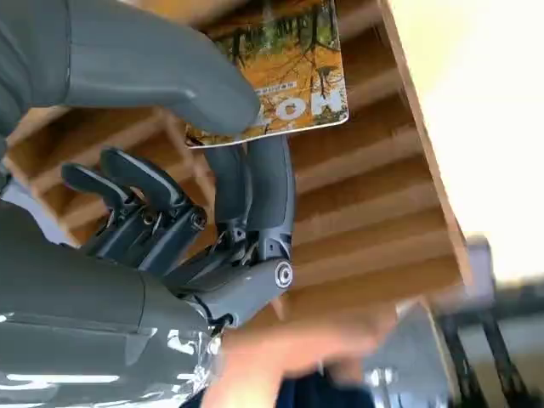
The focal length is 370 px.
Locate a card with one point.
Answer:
[291,76]

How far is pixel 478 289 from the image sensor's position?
485 mm

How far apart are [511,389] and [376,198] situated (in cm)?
230.7

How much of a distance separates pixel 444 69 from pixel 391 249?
12.6cm

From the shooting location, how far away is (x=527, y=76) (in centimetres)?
24.8

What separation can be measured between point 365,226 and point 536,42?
15.7cm

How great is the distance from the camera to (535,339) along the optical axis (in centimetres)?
270.3

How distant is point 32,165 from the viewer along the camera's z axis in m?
0.20

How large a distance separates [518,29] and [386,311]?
0.592 ft

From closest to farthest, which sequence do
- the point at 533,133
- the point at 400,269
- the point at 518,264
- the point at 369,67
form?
the point at 369,67
the point at 400,269
the point at 533,133
the point at 518,264

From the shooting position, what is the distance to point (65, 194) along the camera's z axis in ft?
0.70

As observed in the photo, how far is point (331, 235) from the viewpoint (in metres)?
0.21

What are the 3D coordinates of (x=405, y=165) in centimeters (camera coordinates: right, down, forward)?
(6.3, -1.8, 17.8)

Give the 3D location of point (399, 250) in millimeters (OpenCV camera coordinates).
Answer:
(67, 24, 197)

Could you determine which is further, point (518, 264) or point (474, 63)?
point (518, 264)

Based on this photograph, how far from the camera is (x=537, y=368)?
2.61 m

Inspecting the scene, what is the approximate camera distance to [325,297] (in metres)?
0.22

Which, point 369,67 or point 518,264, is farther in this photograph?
point 518,264
